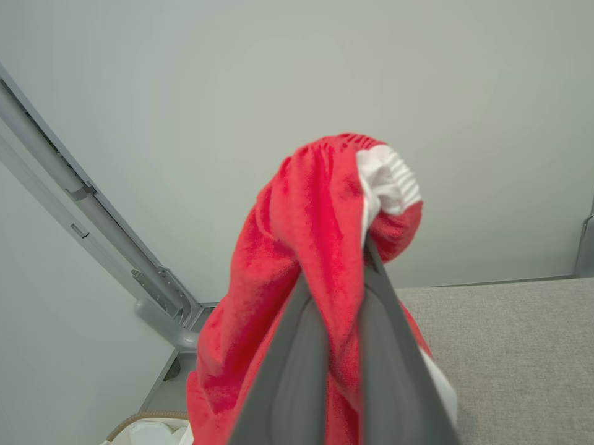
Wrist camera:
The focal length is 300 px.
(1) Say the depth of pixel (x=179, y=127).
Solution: 55.9 cm
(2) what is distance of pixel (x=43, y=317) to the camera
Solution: 57.1 cm
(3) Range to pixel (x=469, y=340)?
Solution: 26.1 cm
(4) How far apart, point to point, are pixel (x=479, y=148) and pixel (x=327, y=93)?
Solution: 25.4 cm
